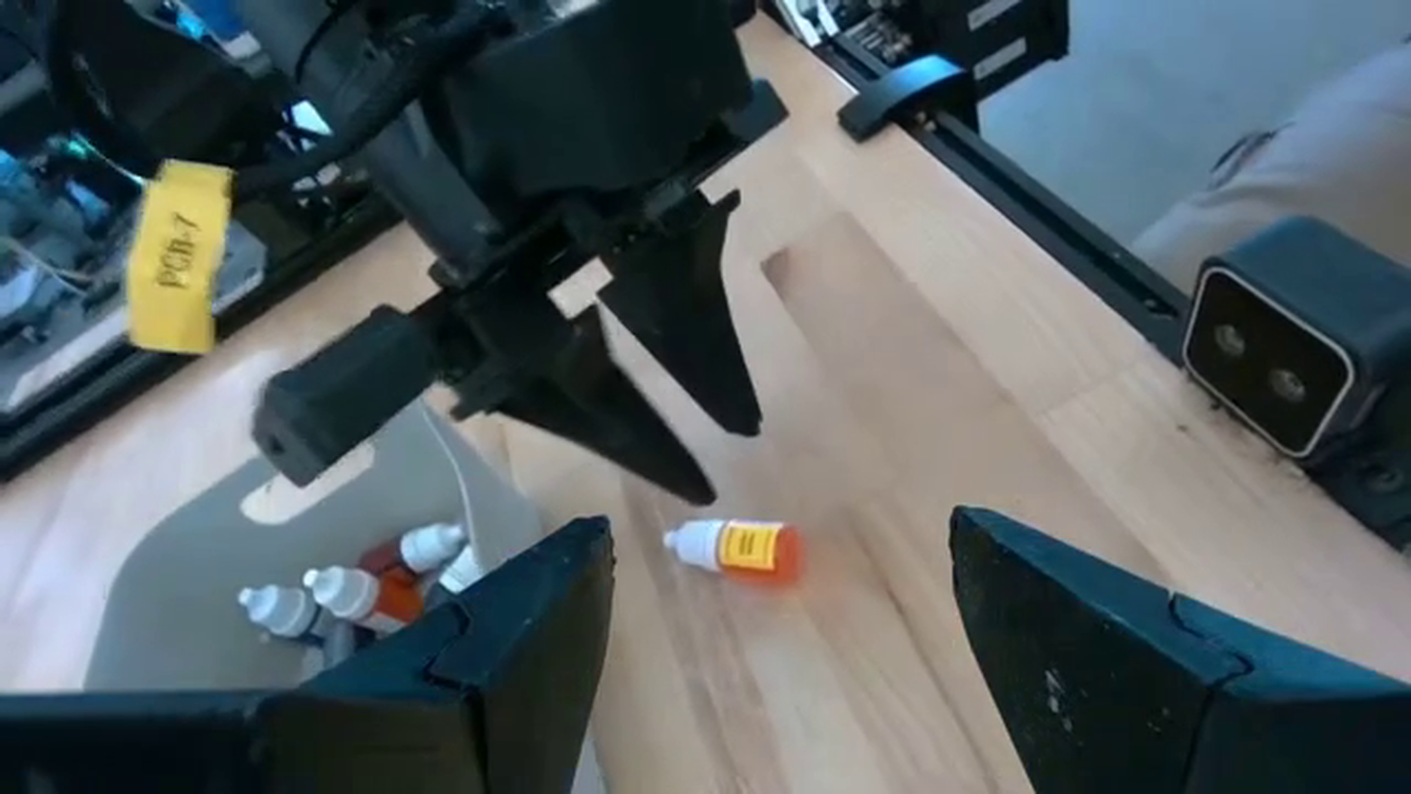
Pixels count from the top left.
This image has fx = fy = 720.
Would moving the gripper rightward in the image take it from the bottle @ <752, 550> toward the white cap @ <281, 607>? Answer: no
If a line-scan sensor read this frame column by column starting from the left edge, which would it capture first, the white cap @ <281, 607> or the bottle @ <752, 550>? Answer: the white cap
